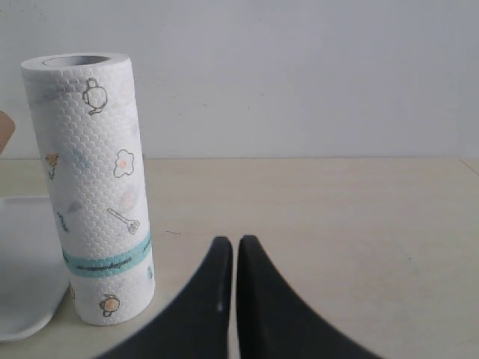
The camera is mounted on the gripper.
(1) Where's the paper towel roll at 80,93 relative to the claw, left or right?
Solution: Left.
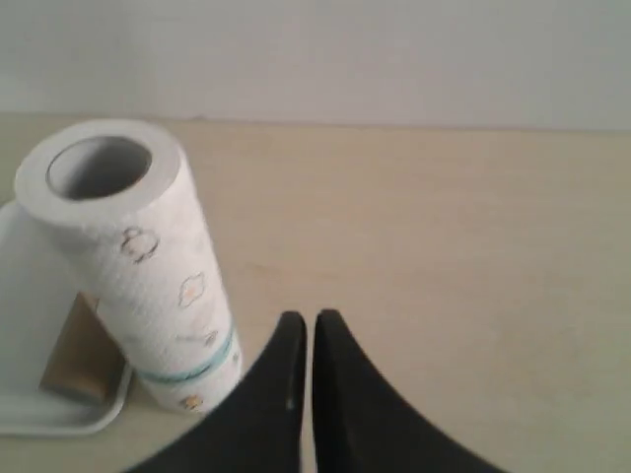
(2) Where's the paper towel roll at 105,186 relative to the claw, left or right?
Solution: Left.
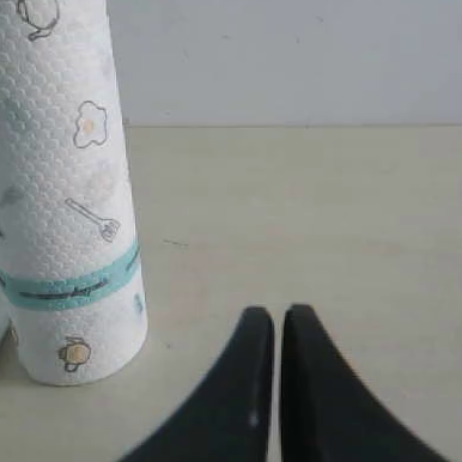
(3) Where's the paper towel roll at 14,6 relative to the claw, left or right?
Solution: Left.
